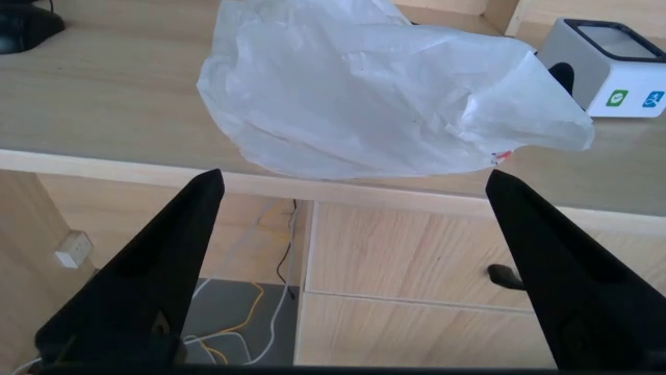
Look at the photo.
The direct distance between the point at 349,233 and the scanner at 610,76 works out to 12 inches.
In the real scene, the point at 61,264 and the point at 224,32 are separated by 47 inches, point to point.
The scanner at 610,76 has a depth from the camera of 13 inches.
In camera coordinates, the point at 61,264 has a depth of 41 inches.
